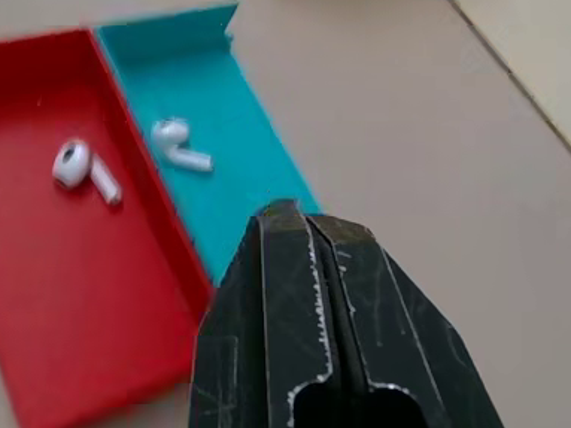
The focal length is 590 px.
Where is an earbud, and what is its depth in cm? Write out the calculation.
Position in the image: (76, 163)
Edge pixels: (59, 150), (112, 203)
Size in pixels = sqrt((112 - 59)^2 + (203 - 150)^2) = 75 px
Real size ≈ 3.0 cm
Depth = focal length * real size / size in pixels = 590 * 3.0 / 75 = 23.6 cm
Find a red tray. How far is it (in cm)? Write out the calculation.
Position in the image: (93, 290)
Edge pixels: (7, 42), (131, 404)
Size in pixels = sqrt((131 - 7)^2 + (404 - 42)^2) = 383 px
Real size ≈ 14.6 cm
Depth = focal length * real size / size in pixels = 590 * 14.6 / 383 = 22.5 cm
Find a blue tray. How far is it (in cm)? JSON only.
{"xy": [175, 66], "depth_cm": 28.6}
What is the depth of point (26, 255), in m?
0.22
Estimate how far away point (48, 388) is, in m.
0.20
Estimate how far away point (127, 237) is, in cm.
23.7
